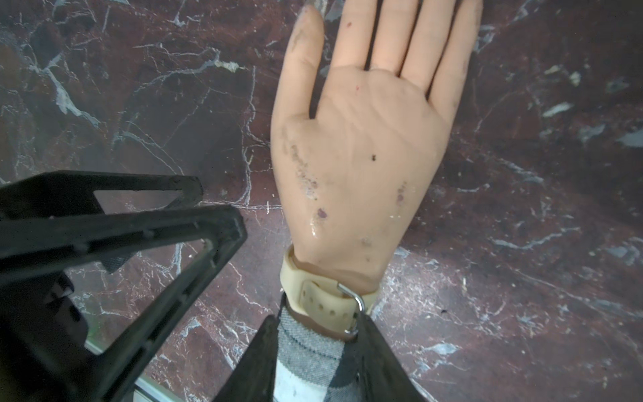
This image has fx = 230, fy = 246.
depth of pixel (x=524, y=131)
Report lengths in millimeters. 116
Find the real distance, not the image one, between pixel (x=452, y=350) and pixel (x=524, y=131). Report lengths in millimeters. 127
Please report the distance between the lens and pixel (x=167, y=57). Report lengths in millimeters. 179
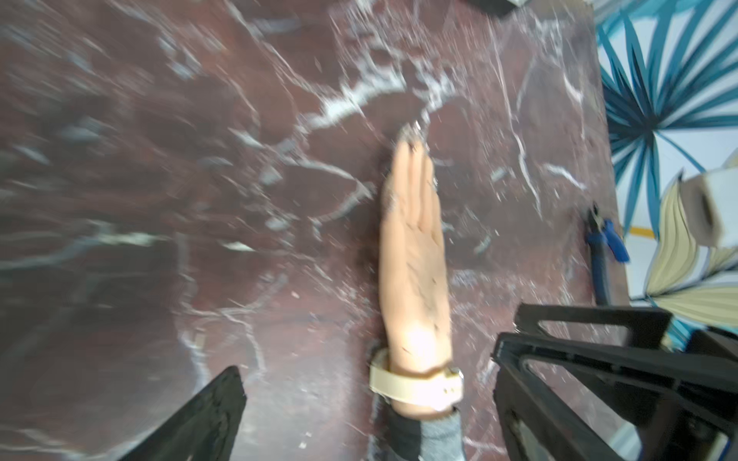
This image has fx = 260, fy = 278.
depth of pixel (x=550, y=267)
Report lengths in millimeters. 350
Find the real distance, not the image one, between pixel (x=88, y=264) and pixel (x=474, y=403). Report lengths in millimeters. 313
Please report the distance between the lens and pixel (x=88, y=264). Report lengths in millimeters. 131
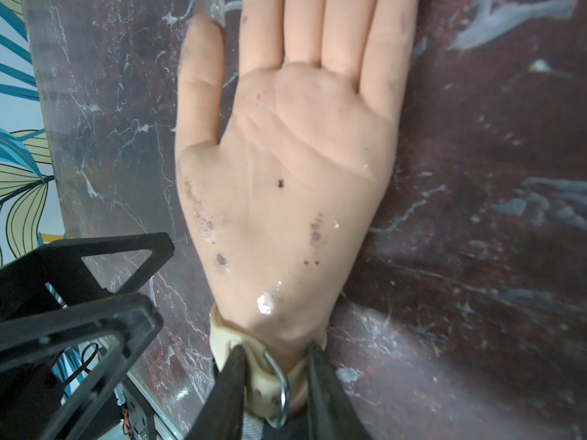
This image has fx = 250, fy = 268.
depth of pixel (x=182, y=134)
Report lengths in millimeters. 94
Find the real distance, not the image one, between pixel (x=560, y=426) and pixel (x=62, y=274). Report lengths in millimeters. 250
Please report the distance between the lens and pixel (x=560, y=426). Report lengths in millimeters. 86
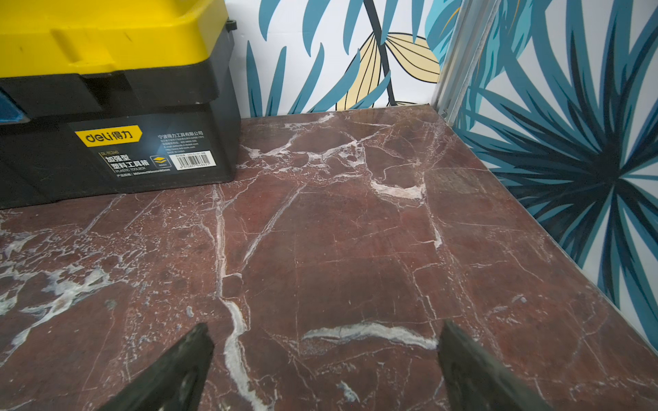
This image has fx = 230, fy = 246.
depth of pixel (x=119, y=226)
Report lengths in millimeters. 245
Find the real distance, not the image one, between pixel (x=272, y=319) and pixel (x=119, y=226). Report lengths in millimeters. 196
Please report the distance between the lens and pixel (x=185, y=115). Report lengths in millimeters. 215
